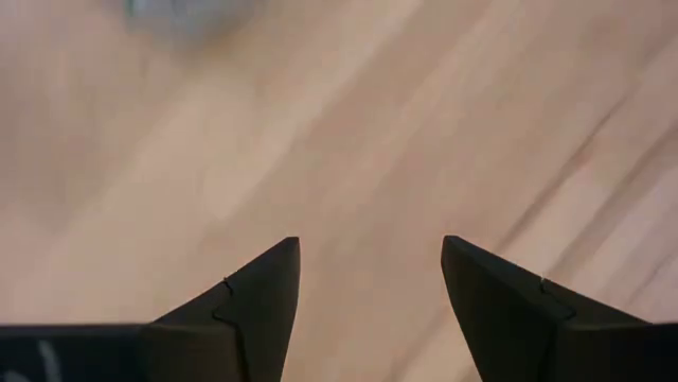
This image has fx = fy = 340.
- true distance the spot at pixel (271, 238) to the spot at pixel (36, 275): 20.0 cm.
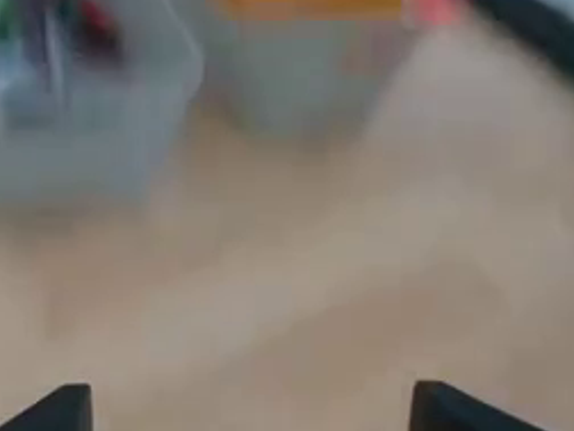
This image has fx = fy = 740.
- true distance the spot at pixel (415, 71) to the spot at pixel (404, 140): 9.0 cm.
